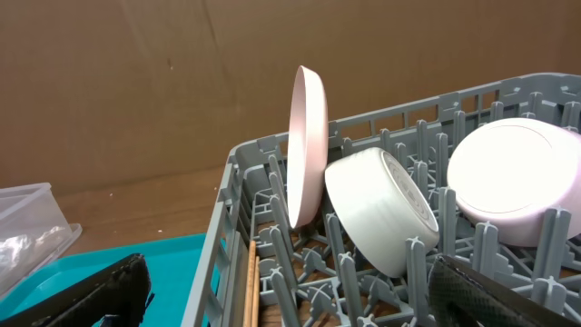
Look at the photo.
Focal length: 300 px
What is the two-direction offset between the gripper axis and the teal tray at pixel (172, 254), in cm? Left: 16.3 cm, down: 21.8 cm
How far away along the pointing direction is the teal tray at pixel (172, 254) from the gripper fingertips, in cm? About 24.8 cm
